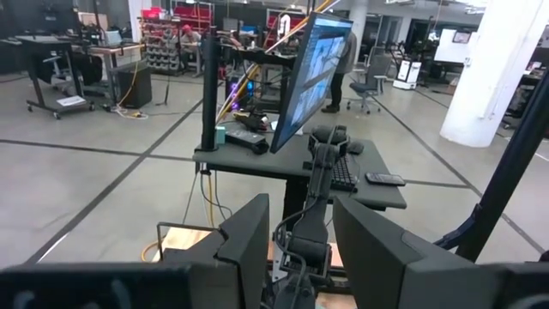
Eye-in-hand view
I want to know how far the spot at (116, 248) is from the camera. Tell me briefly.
1.88 m, roughly.
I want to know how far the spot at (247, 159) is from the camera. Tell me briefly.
1.09 m, roughly.
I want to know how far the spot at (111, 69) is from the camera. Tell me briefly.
3.98 m, roughly.
